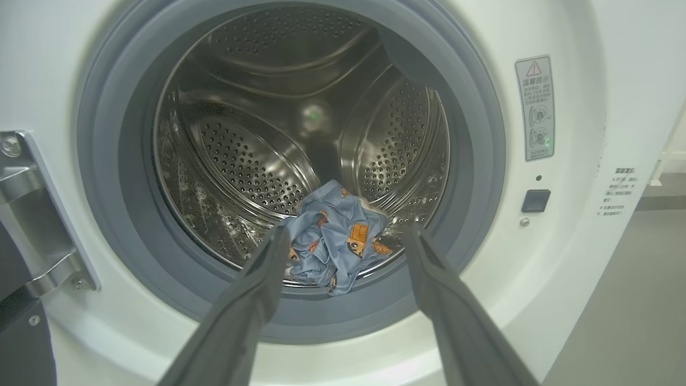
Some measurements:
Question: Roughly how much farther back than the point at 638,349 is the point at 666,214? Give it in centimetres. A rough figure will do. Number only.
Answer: 49

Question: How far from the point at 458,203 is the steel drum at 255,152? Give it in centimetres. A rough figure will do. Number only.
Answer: 38

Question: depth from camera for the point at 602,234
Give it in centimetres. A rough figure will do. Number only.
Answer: 24

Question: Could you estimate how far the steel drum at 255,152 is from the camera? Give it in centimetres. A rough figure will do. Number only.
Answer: 52

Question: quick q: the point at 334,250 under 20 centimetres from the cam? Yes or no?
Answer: No

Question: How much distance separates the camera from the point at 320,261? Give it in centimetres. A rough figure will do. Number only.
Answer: 35

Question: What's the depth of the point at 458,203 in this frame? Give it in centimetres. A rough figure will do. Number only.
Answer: 25

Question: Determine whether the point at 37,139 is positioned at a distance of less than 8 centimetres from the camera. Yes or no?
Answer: No

